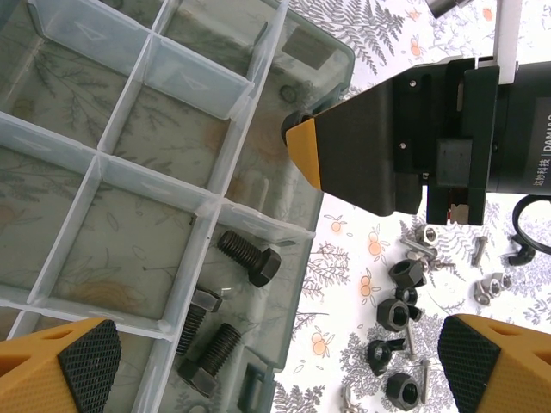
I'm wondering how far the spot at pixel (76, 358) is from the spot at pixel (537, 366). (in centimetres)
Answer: 9.4
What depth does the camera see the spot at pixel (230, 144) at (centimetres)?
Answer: 21.8
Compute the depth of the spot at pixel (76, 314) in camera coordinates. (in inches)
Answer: 5.7
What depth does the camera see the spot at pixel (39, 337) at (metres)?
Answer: 0.077
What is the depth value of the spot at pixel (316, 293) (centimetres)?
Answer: 26.0
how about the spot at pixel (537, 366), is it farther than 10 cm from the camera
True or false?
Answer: False
